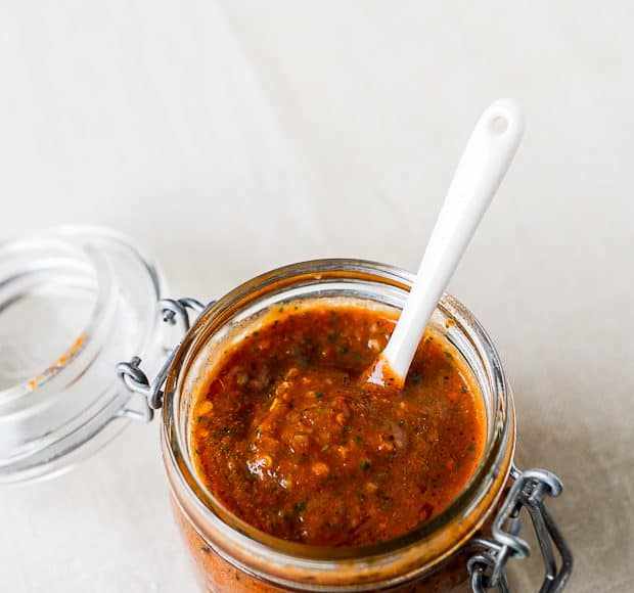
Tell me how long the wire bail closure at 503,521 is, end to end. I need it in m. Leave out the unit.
0.107

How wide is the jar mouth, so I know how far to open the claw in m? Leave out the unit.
0.082

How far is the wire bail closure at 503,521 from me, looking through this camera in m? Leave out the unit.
0.311

